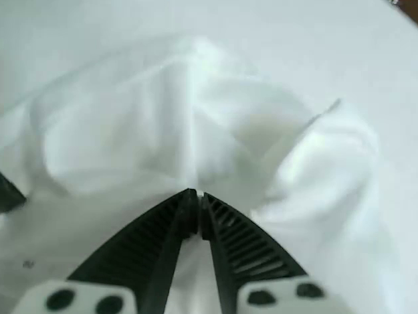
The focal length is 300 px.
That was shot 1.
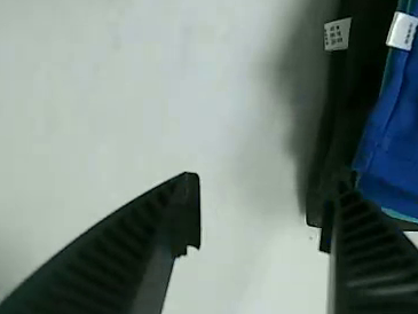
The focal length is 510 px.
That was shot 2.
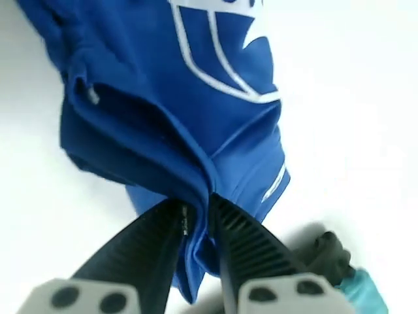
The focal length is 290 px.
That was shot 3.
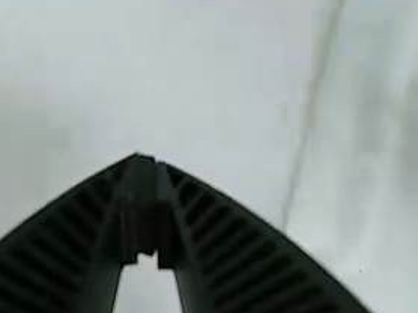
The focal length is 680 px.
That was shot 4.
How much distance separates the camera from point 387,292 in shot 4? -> 18.3 centimetres.
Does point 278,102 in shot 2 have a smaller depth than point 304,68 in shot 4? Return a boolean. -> False
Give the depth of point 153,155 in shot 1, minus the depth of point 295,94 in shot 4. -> -2.4 centimetres.
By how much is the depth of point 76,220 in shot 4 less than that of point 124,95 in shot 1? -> 4.9 centimetres.
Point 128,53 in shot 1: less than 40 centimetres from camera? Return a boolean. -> True
